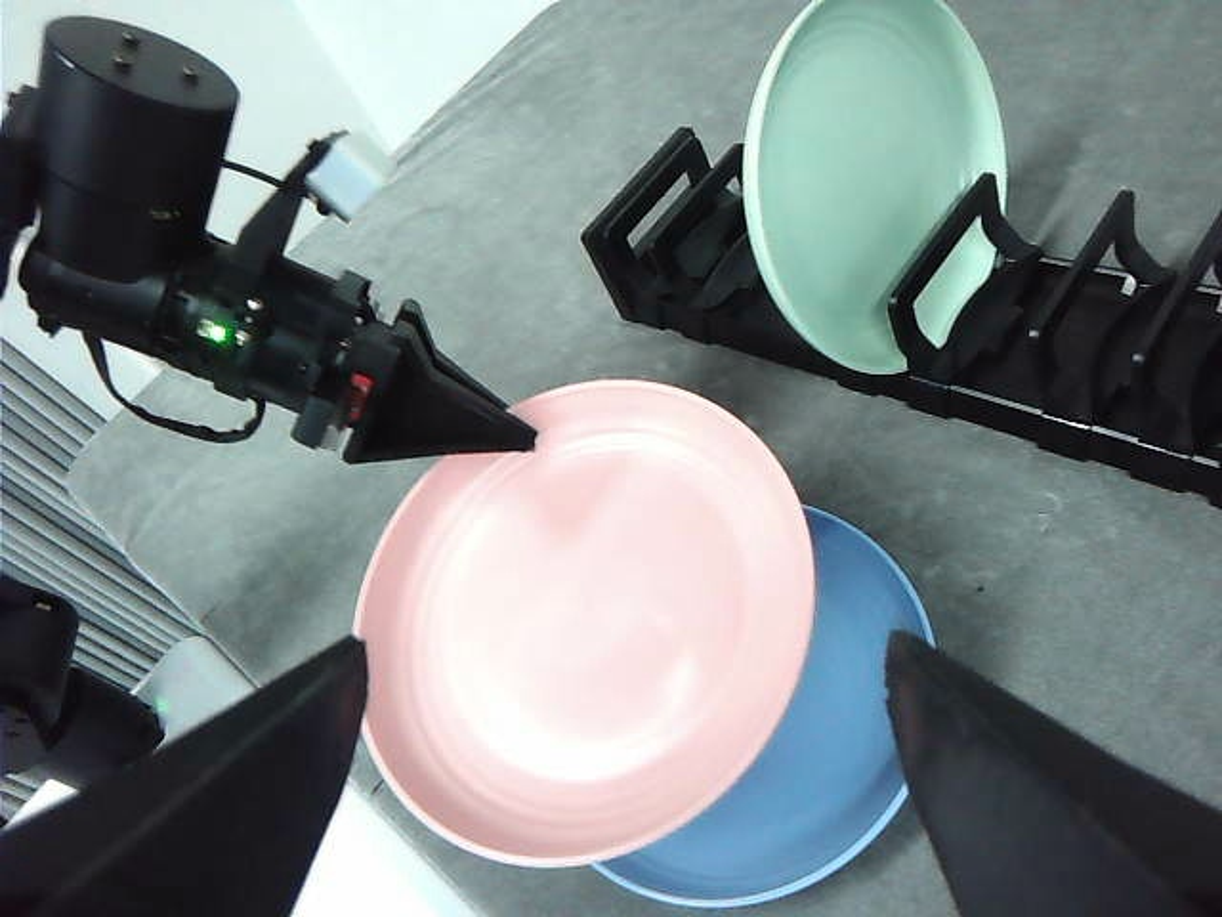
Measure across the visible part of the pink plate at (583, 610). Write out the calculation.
Real size ≈ 20.1 cm
Opposite edges: (381, 768), (790, 483)
Size in pixels = √((790 − 381)² + (768 − 483)²) = 499 px
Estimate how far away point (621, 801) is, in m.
0.334
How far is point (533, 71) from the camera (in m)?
0.952
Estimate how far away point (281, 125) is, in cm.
154.4
